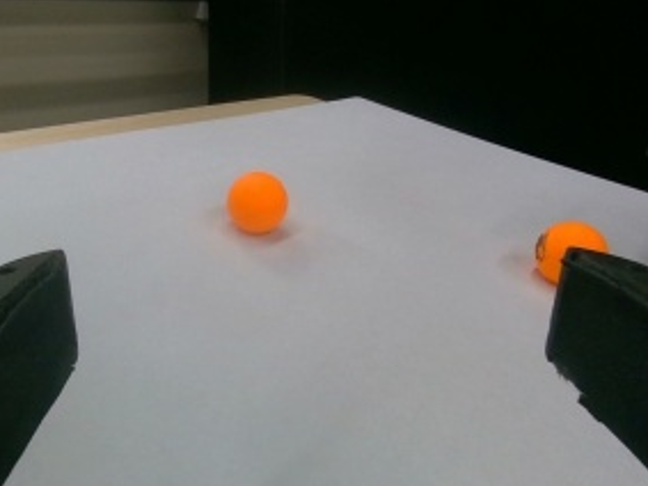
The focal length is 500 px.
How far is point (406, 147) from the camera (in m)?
0.51
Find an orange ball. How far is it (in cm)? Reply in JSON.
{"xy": [255, 196], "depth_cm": 30.8}
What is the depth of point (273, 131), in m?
0.51
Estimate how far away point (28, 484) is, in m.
0.16
